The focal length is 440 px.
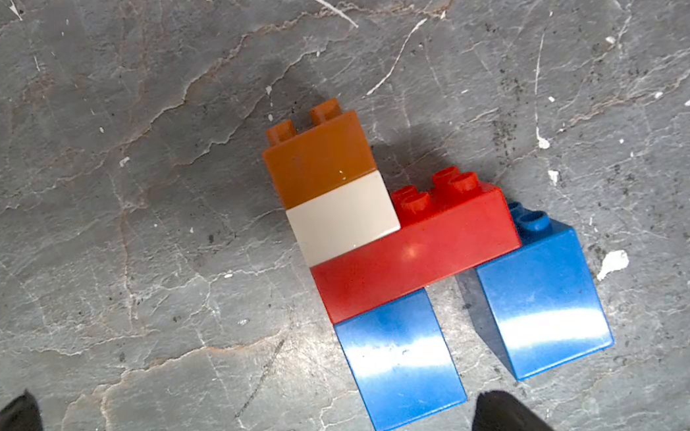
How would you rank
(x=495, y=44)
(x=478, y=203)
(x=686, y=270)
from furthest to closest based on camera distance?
1. (x=686, y=270)
2. (x=495, y=44)
3. (x=478, y=203)

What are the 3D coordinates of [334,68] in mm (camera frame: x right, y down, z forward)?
(-5, -51, 162)

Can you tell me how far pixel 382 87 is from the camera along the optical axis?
0.542 ft

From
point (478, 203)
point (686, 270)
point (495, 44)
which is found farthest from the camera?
point (686, 270)

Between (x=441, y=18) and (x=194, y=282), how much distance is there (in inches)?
5.14

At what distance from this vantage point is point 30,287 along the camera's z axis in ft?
0.54

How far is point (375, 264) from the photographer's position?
0.14 m

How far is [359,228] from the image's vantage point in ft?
0.46

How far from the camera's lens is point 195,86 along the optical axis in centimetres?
15.7

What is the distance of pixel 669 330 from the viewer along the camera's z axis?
19.4 centimetres

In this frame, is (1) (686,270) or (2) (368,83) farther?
(1) (686,270)

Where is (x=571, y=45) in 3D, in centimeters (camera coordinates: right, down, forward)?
(7.8, -5.7, 17.0)

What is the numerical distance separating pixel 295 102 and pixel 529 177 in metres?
0.09

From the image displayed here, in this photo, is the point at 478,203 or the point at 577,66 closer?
the point at 478,203

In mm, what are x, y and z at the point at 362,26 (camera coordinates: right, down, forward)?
(5, -65, 160)

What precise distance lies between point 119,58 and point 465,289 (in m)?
0.15

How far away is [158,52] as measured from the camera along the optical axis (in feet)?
0.50

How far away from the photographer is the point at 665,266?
0.19m

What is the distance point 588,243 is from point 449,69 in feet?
0.26

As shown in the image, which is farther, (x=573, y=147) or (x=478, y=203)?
(x=573, y=147)

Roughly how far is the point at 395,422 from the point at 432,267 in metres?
0.05

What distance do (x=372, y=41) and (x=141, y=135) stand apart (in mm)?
92

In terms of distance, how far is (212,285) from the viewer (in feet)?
0.56
